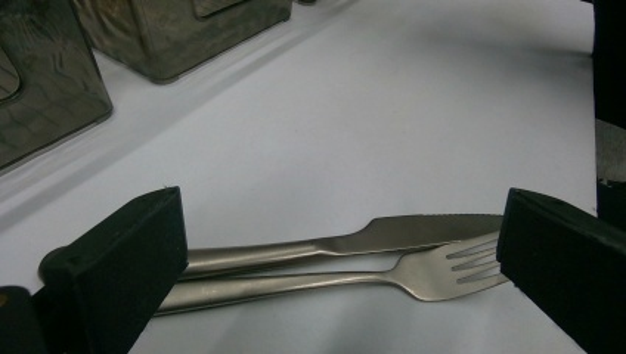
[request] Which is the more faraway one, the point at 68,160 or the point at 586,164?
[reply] point at 586,164
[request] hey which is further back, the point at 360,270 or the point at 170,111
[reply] point at 170,111
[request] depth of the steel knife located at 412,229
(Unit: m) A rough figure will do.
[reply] 0.16
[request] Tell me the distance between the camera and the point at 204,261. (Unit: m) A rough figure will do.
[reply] 0.13
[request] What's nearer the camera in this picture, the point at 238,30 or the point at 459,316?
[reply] point at 459,316
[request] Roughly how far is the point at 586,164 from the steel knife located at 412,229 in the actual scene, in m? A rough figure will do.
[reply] 0.15
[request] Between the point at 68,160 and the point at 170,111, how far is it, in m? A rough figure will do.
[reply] 0.06
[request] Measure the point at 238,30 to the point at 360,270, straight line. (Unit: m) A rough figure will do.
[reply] 0.20
